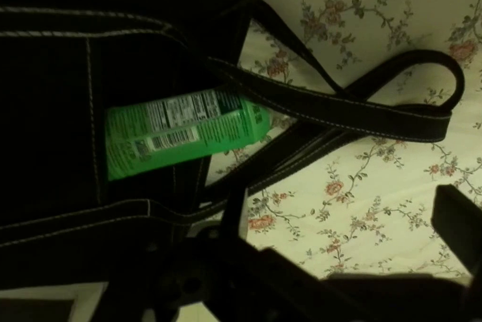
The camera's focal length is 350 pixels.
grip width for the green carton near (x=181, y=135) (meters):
0.060
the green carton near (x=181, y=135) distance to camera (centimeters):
31.1
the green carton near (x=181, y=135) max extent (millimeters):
146
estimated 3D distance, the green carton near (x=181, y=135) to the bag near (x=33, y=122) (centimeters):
11.4
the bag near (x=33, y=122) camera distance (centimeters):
27.8
